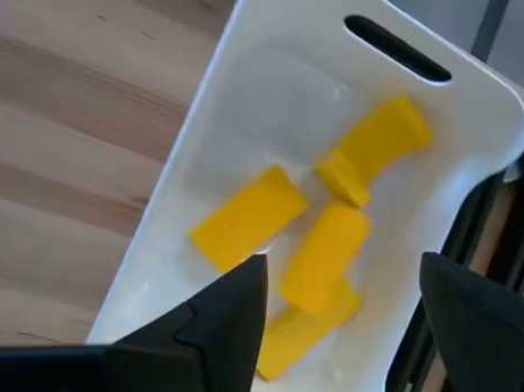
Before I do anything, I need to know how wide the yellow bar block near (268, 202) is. 3.0 cm.
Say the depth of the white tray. 21.2 cm.
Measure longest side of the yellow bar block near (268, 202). 6.1 cm.
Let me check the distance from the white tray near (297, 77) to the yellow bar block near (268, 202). 7.4 cm.
